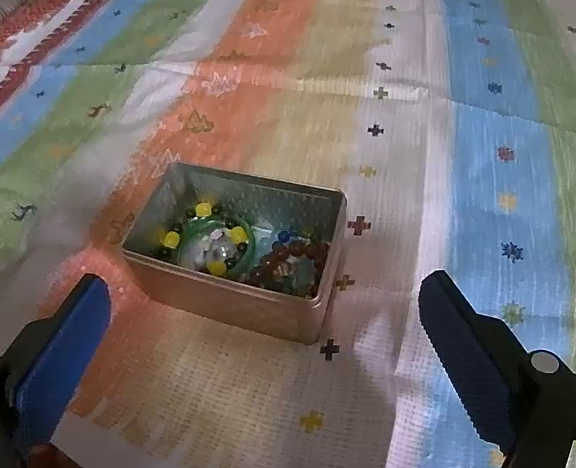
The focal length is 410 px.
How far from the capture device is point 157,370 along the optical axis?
27.4 cm

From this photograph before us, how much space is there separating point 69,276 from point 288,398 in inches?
8.09

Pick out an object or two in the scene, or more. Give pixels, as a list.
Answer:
- green bangle [243,264]

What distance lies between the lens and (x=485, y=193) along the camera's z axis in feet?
1.159

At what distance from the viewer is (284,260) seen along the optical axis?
12.76 inches

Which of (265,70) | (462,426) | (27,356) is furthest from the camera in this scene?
(265,70)

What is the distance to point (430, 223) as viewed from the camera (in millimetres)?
338

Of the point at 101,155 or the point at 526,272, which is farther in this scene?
the point at 101,155

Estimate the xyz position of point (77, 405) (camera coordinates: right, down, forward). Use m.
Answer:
(-0.141, 0.124, 0.240)

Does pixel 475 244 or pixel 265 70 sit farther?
pixel 265 70

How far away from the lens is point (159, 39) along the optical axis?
53.1 centimetres

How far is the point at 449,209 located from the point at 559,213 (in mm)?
119

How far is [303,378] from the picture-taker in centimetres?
27.2

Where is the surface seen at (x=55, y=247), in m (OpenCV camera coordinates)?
(-0.210, 0.019, 0.332)

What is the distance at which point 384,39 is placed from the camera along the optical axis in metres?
0.495

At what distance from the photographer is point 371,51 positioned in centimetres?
47.8

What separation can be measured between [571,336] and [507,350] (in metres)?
0.267

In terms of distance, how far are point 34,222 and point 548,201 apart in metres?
0.506
